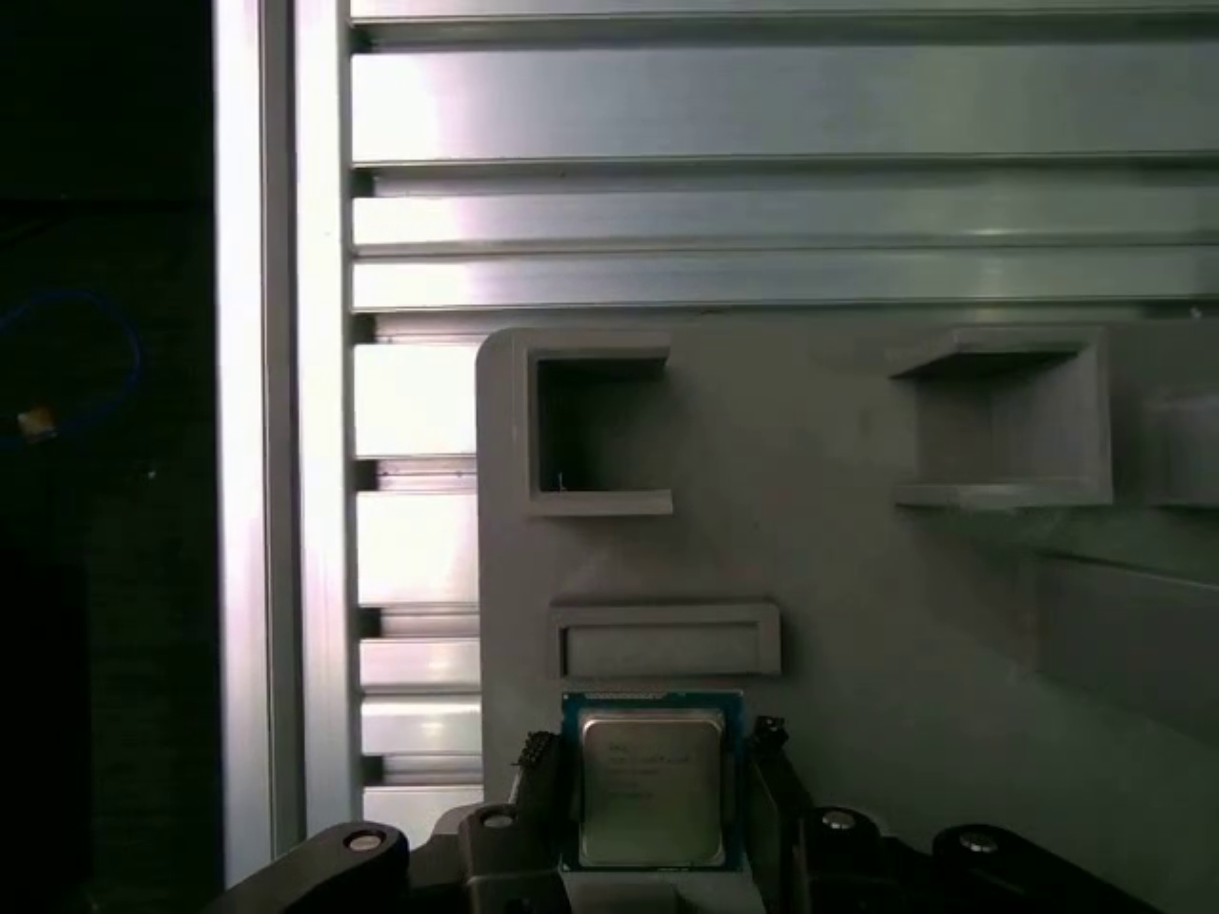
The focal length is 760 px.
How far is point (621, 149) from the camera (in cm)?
20.6
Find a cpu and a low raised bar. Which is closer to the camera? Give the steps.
Cpu: pixel (652, 789), depth ≈ 15.2 cm
Low raised bar: pixel (667, 642), depth ≈ 18.8 cm
Comparison: 15.2 < 18.8
Answer: cpu
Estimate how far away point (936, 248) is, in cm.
20.6
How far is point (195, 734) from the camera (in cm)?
105.3
